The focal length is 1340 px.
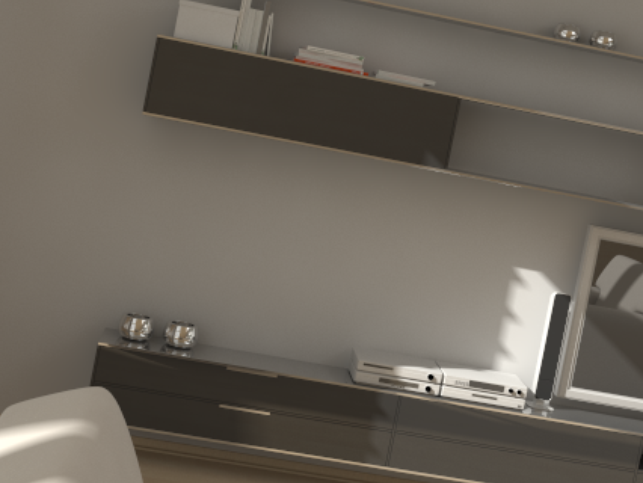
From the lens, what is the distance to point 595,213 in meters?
5.61

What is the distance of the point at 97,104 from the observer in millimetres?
5419

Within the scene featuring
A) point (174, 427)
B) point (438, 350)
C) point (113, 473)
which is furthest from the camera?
point (438, 350)

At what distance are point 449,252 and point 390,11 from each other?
103 centimetres

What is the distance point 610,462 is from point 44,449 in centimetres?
344

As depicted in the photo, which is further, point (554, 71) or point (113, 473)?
point (554, 71)

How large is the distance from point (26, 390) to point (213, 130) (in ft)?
4.23

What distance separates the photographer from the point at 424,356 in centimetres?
563

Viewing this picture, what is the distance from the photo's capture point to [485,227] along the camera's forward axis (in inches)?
220

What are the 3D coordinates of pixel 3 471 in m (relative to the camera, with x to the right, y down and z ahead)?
(-0.54, 0.39, 2.37)

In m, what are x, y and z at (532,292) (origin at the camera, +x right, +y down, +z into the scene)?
(0.89, 0.21, 5.63)

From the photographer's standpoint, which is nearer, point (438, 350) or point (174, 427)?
point (174, 427)

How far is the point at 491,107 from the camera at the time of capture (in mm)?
5525

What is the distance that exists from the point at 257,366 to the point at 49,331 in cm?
87

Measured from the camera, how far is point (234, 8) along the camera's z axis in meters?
5.41

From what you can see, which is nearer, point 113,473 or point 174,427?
point 113,473

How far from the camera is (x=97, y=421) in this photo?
269 centimetres

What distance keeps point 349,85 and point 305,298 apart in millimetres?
942

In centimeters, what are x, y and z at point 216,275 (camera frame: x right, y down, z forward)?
(-43, 14, 553)

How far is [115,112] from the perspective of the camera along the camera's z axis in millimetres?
5425

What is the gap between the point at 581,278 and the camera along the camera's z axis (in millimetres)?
5545

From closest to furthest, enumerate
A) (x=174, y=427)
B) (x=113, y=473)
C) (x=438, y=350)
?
1. (x=113, y=473)
2. (x=174, y=427)
3. (x=438, y=350)

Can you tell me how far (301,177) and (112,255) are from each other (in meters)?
0.82
